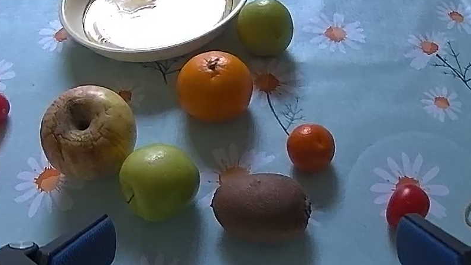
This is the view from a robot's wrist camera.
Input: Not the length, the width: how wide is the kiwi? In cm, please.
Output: 4.6 centimetres
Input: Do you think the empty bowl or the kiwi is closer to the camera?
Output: the kiwi
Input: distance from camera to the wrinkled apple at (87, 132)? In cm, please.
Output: 29.7 centimetres
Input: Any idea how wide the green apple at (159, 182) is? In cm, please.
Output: 5.4 centimetres
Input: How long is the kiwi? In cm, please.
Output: 6.7 centimetres
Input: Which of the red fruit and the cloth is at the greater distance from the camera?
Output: the cloth
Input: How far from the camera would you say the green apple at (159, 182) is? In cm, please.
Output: 28.5 centimetres
